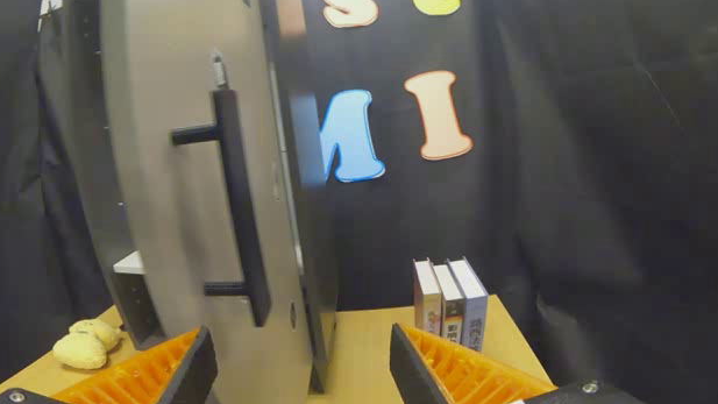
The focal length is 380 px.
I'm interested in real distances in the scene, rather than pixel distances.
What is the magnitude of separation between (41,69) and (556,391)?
62.95 inches

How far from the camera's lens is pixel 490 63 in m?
1.000

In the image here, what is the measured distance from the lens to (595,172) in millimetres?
856

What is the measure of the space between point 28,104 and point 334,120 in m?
1.106

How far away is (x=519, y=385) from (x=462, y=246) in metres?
1.065

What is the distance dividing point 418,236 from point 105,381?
1.068 meters

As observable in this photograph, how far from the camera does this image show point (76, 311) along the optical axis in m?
1.042

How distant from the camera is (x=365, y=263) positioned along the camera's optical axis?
45.21 inches

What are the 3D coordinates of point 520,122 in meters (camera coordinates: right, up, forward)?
(0.477, 0.250, 1.019)

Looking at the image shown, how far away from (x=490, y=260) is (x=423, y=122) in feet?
1.710

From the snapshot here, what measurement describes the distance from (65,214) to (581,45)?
5.343ft

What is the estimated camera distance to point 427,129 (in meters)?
1.060

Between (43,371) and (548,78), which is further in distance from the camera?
(548,78)

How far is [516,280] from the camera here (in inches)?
43.98

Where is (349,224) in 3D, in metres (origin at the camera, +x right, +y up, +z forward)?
(-0.026, -0.075, 1.126)

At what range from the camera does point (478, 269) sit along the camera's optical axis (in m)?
1.136

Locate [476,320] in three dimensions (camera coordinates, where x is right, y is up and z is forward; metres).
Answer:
(0.185, -0.211, 0.548)

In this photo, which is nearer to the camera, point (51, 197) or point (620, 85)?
point (620, 85)

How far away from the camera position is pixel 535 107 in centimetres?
96.5

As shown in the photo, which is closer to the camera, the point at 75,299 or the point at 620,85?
the point at 620,85

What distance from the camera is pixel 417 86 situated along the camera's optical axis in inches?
40.61
